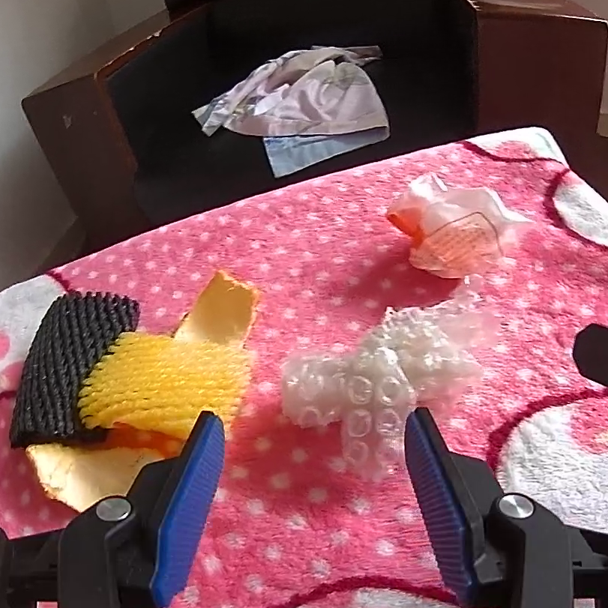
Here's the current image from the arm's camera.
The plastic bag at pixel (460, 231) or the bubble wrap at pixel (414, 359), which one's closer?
The bubble wrap.
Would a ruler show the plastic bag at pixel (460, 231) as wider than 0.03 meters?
Yep.
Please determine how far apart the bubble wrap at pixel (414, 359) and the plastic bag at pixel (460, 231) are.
Around 8.2 centimeters.
